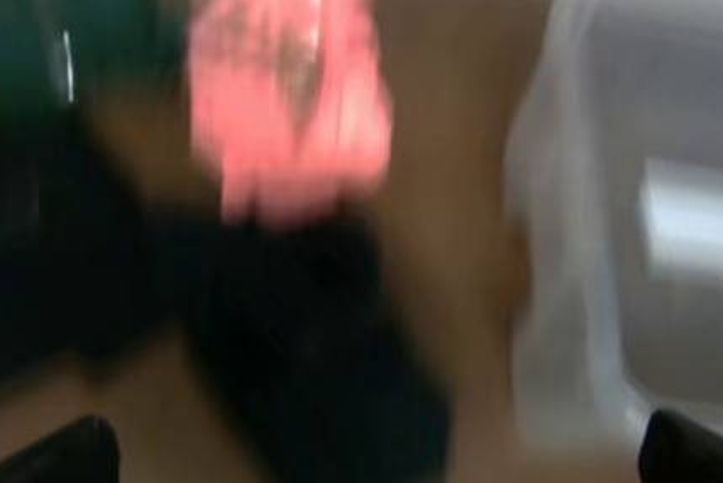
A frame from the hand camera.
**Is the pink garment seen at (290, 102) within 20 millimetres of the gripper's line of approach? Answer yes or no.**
no

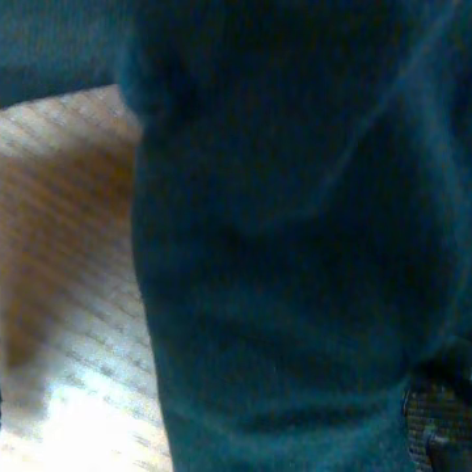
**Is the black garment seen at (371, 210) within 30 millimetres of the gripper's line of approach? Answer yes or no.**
no

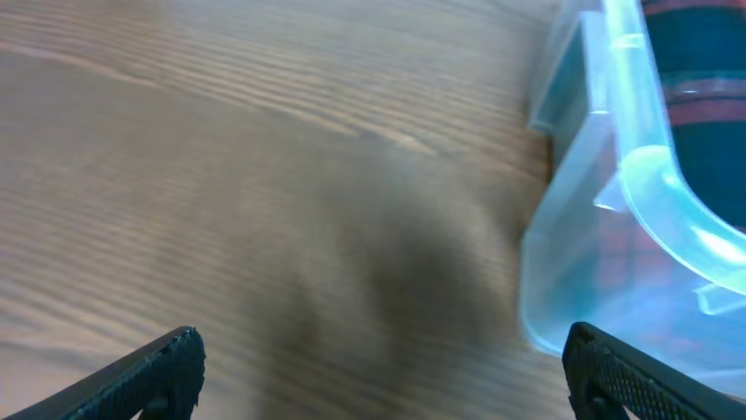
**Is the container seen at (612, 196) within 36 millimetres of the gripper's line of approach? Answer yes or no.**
no

